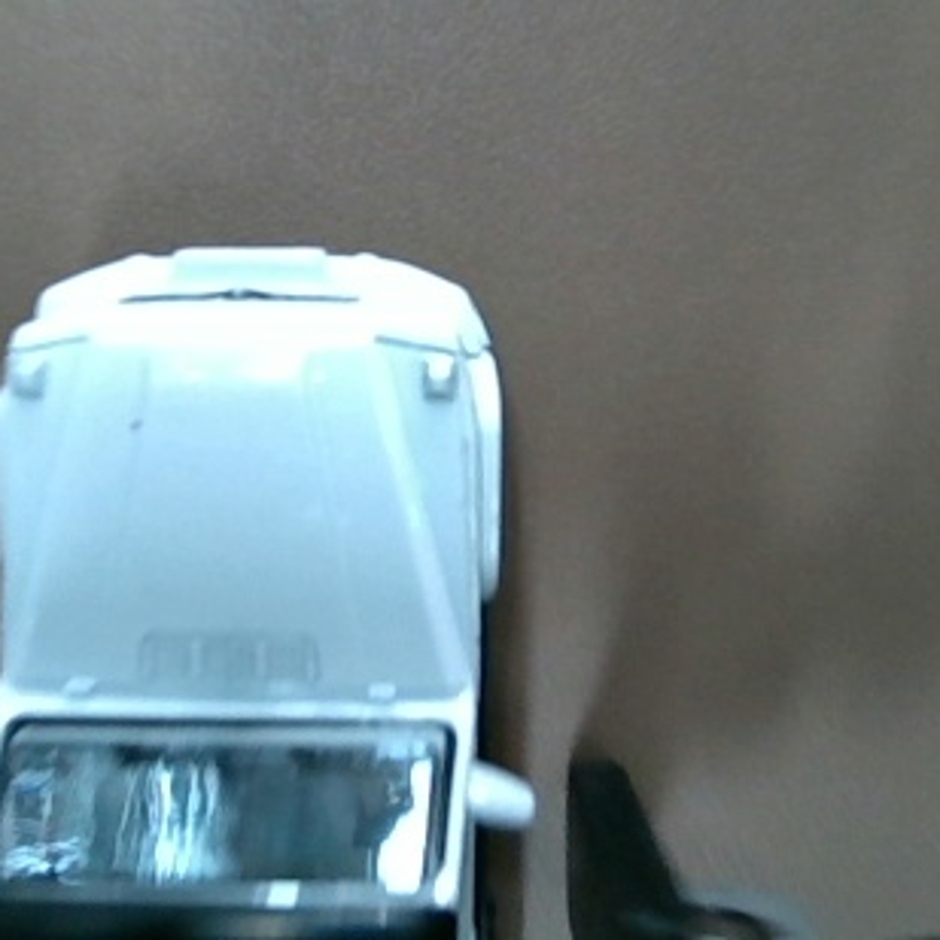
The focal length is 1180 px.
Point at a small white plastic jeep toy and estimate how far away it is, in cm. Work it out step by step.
Location: (226, 789)
Opposite edges: (0, 660), (481, 669)
Span in pixels = √((481 − 0)² + (669 − 660)²) = 481 px
True span ≈ 4.6 cm
Depth = focal length × true span / span in pixels = 1180 × 4.6 / 481 = 11.3 cm
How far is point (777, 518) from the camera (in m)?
0.143
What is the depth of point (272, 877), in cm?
10.5
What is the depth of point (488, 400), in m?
0.137
